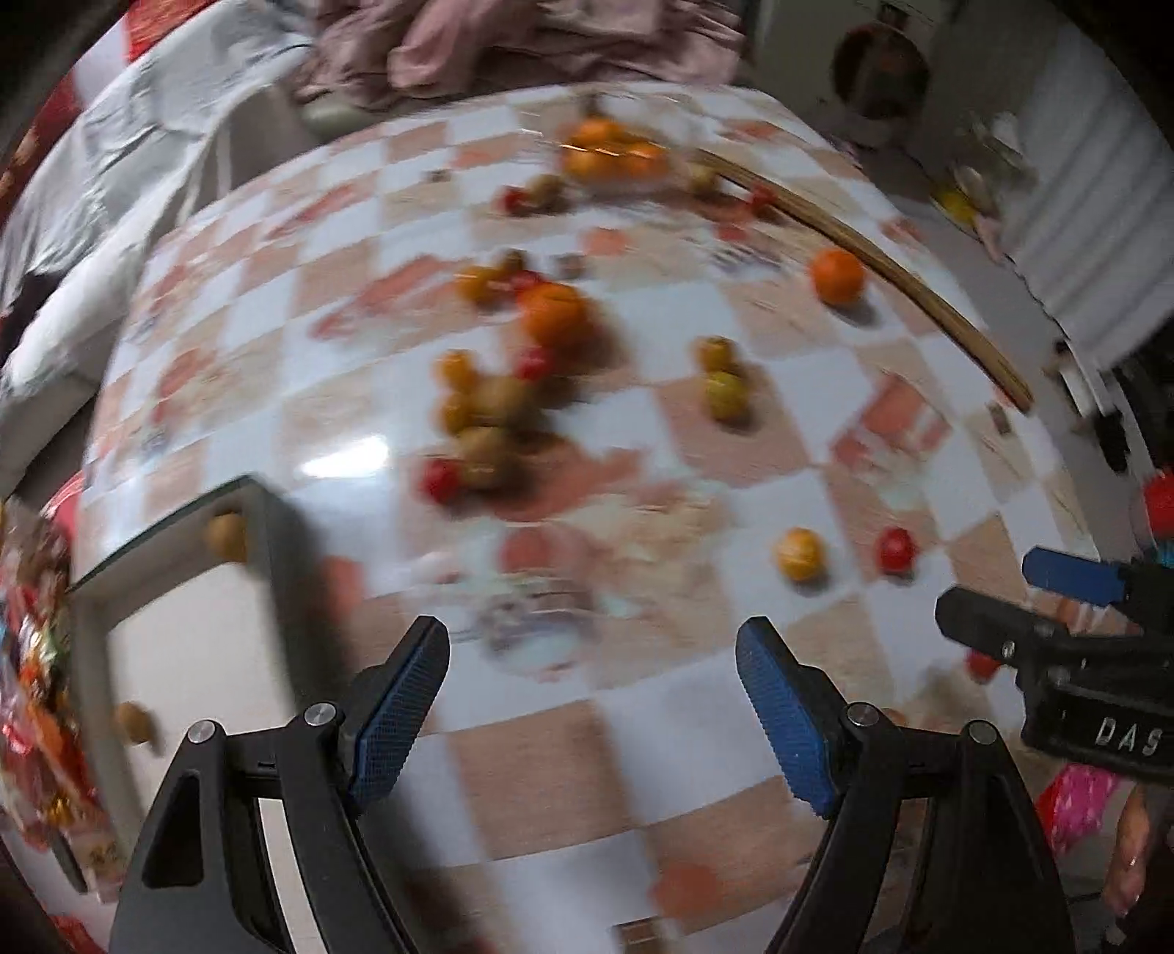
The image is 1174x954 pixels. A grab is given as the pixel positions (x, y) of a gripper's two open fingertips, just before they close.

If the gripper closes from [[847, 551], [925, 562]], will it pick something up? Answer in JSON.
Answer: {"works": true}

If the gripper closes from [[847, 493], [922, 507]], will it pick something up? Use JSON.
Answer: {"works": false, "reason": "misses"}

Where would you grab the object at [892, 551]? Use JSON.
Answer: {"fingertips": [[875, 512], [901, 595]]}

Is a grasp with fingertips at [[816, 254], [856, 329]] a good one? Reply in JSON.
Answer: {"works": true}

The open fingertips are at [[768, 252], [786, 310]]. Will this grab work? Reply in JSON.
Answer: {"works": false, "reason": "misses"}

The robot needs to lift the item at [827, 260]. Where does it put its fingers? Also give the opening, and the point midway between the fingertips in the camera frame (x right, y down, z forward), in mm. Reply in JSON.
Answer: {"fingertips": [[792, 263], [869, 314]], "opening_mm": 59, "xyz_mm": [151, -134, 233]}

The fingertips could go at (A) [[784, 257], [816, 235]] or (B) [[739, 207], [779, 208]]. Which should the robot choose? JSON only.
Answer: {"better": "B", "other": "misses"}

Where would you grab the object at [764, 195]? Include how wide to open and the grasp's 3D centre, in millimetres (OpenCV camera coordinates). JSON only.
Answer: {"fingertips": [[732, 197], [784, 216]], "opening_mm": 40, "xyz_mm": [122, -215, 264]}

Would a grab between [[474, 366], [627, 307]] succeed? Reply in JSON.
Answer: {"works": true}

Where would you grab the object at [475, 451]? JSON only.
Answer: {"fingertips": [[494, 352], [582, 414]]}

